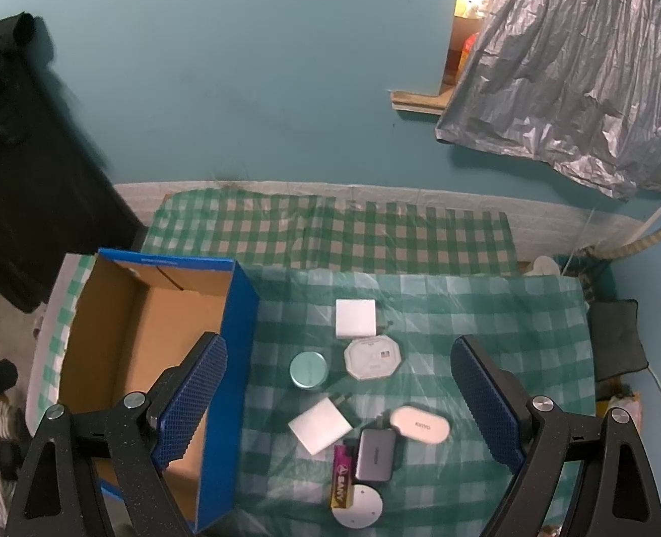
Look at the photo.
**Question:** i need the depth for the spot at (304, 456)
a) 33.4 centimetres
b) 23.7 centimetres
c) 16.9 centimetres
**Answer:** a

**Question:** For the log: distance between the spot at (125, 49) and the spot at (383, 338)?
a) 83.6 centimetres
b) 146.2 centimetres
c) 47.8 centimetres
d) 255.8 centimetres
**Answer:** a

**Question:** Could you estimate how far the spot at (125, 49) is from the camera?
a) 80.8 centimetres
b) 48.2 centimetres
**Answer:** b

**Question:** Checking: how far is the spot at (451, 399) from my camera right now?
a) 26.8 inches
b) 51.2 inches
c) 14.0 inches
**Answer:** c

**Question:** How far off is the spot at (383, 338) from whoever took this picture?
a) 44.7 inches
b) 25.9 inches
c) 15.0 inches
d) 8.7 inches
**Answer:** c

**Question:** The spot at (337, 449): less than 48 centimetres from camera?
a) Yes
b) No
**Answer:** a

